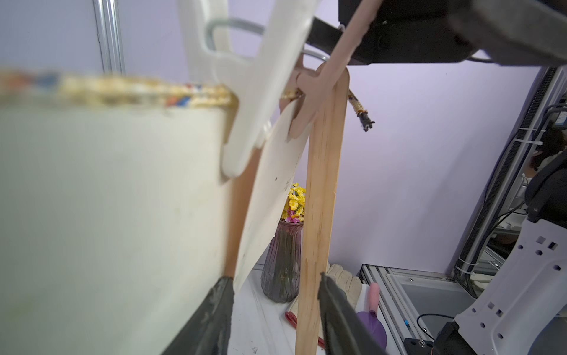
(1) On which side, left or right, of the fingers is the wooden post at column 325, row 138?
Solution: From what I can see, right.
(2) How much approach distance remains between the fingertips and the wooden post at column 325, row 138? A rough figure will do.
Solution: 10cm ahead.
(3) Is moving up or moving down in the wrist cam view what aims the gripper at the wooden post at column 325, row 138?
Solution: Needs to go up.
